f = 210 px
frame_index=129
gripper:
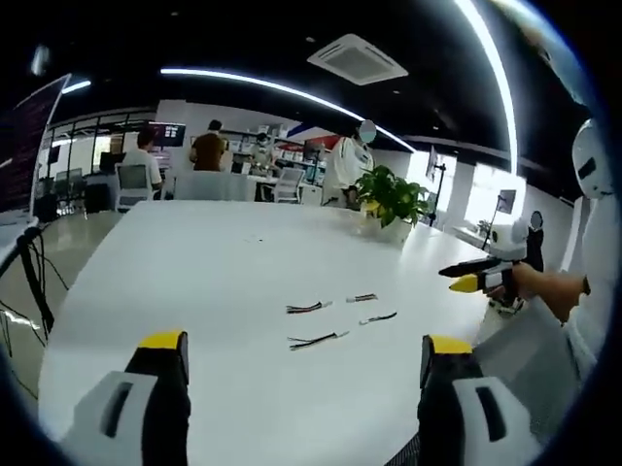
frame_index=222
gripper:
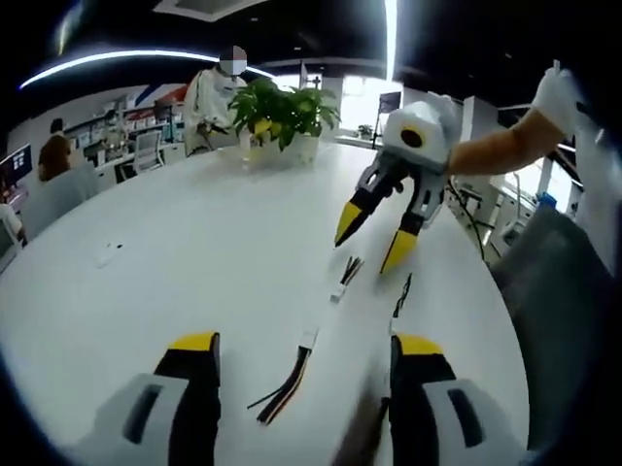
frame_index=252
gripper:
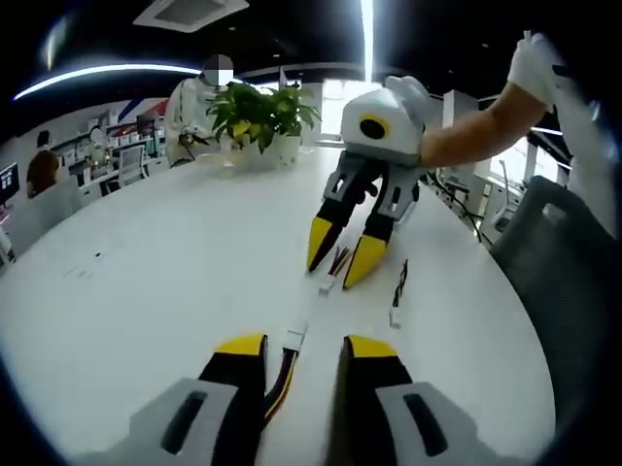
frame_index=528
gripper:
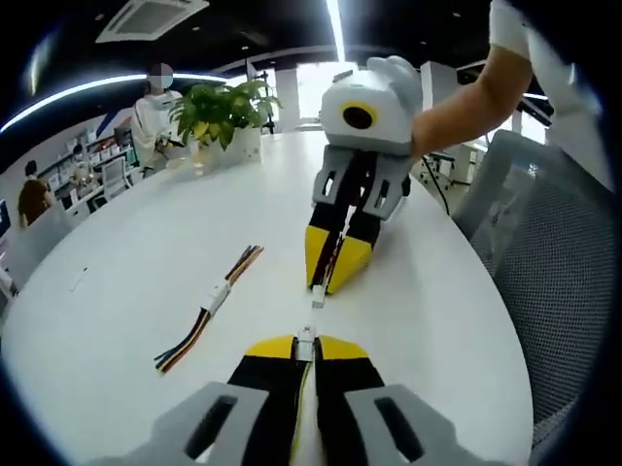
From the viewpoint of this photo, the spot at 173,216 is 32 cm away.
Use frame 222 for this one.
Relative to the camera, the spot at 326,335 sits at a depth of 16 cm.
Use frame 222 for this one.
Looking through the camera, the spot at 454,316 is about 18 cm away.
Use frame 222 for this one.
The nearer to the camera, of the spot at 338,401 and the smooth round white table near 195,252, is the spot at 338,401.
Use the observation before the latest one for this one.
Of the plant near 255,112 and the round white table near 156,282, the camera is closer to the round white table.
